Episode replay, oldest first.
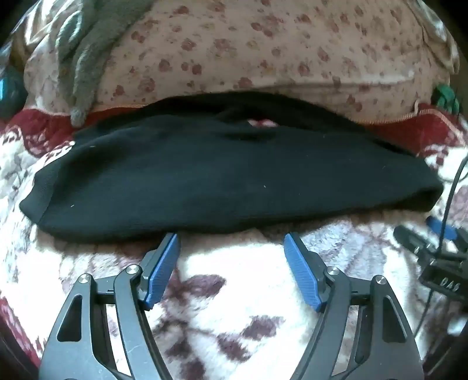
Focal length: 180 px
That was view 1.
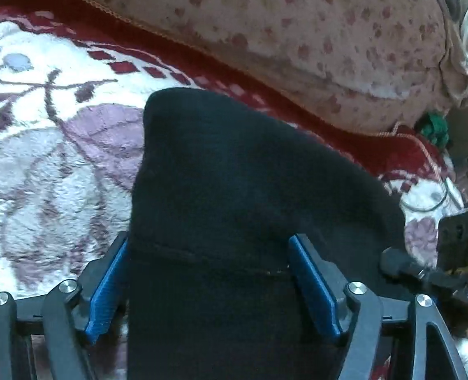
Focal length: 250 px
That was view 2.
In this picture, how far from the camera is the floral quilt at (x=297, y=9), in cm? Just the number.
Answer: 32.9
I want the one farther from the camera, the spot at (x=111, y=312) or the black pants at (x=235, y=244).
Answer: black pants at (x=235, y=244)
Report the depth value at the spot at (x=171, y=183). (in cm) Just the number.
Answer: 10.8
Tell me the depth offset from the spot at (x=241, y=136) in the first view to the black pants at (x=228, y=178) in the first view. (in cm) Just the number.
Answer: -3.8
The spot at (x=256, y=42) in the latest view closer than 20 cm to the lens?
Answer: no
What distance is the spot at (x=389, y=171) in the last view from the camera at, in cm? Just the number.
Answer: 47.8
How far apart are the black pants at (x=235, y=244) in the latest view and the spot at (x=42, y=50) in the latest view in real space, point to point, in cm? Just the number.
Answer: 21.4
